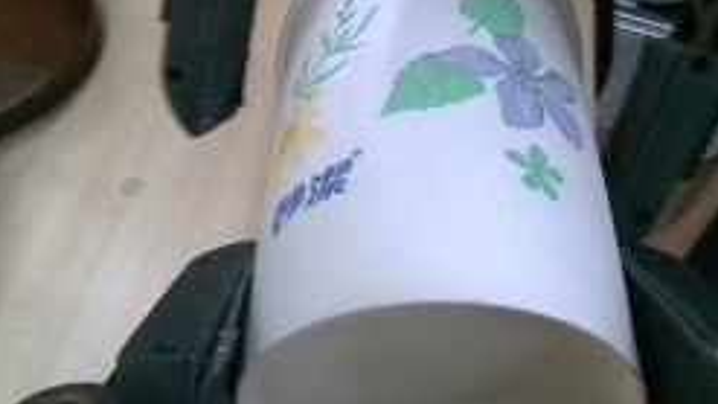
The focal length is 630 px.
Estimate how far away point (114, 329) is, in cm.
16.9
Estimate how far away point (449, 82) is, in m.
0.08
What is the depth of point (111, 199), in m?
0.19
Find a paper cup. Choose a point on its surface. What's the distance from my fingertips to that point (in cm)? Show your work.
Where the fingertips would meet: at (423, 289), depth ≈ 11.4 cm
Paper cup: at (440, 390), depth ≈ 7.4 cm
Forward = object depth − fingertip depth = 7.4 − 11.4 = -4.0 cm
Right of the fingertips ≈ -0.1 cm
Down from the fingertips ≈ 0.9 cm
Distance = √(forward² + right² + down²) = √((-4.0)² + (-0.1)² + 0.9²) = 4.1 cm
